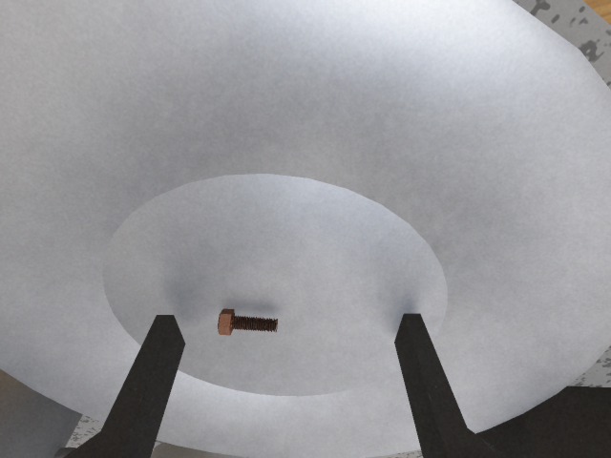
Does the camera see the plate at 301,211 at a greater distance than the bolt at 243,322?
no
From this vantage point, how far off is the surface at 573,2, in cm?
6.1 cm
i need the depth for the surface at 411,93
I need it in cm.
6.0 cm
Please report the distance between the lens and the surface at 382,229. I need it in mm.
92 mm
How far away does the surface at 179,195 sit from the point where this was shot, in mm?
87 mm
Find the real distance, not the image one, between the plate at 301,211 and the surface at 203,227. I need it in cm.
2.9 cm
